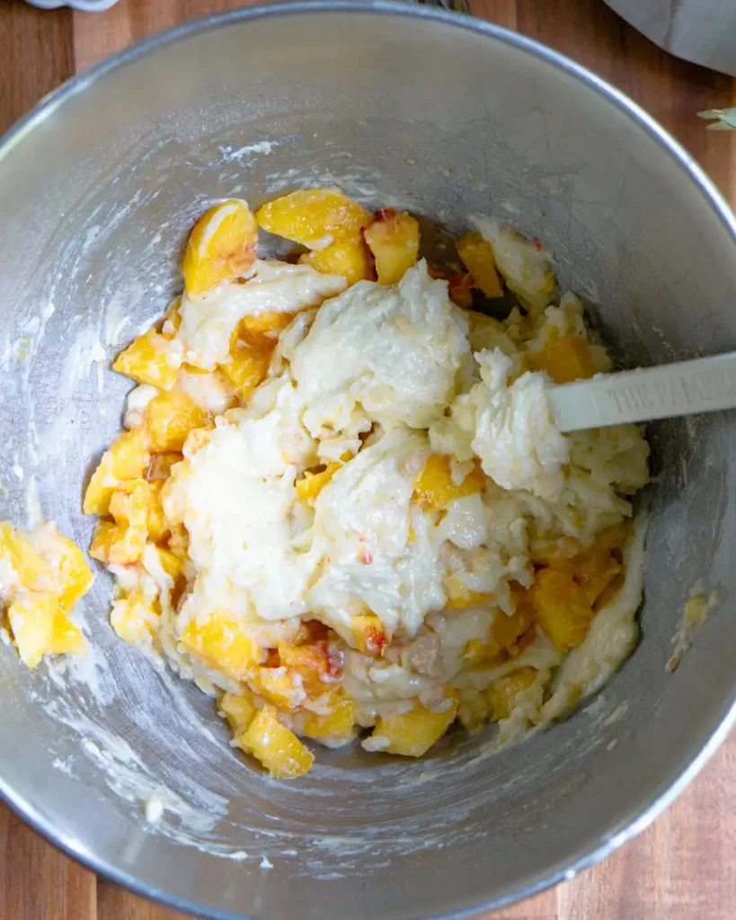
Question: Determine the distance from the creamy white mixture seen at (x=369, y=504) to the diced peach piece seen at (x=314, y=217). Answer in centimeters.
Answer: They're about 7.7 cm apart.

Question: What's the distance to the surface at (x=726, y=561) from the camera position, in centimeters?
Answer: 31.6 cm from the camera.

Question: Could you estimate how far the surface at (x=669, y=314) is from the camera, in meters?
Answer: 0.328 m.

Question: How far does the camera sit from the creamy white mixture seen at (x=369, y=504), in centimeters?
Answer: About 35.4 cm.

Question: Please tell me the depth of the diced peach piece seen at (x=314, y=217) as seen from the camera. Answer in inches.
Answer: About 14.1 in.

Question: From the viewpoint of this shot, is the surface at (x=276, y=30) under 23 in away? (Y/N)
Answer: Y

